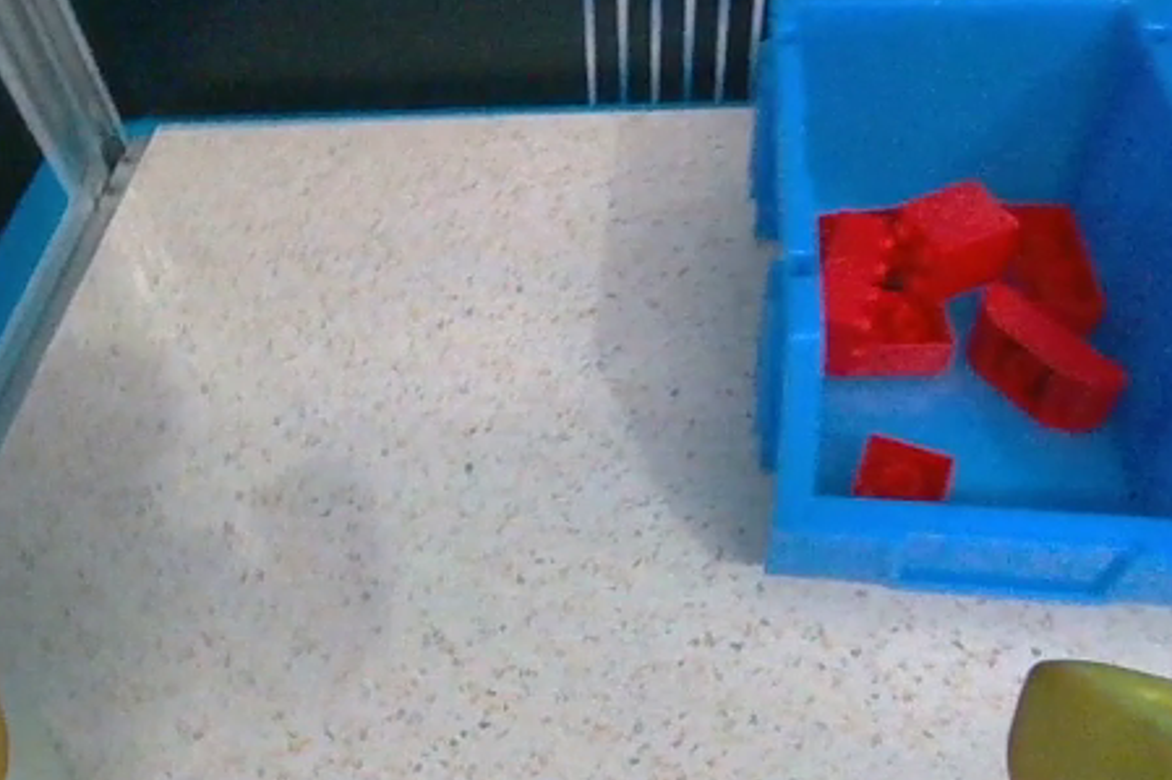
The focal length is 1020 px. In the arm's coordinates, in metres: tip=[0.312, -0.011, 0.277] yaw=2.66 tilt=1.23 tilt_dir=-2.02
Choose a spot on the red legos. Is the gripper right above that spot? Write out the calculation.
Red legos: pixel (1045, 363)
Spot straight below the gripper: below the image
Error right in the image ≈ 0.193 m
Error up in the image ≈ 0.228 m
Image right, in the arm's axes = (cos(yaw), sin(yaw)) = (cos(2.66), sin(2.66)) = (-0.886, 0.463)
Image up, in the arm's axes = (-sin(yaw), cos(yaw)) = (-0.463, -0.886)
Move = error right * image right + error up * image up = 0.193 * (-0.886, 0.463) + 0.228 * (-0.463, -0.886) = (-0.277, -0.113) m
New position = tip + move = (0.312, -0.011) + (-0.277, -0.113) = (0.035, -0.124) m
Length of the move = sqrt((-0.277)^2 + (-0.113)^2) = 0.299 m
Lined up (within 0.02 m)? 0.299 >= 0.02, so no
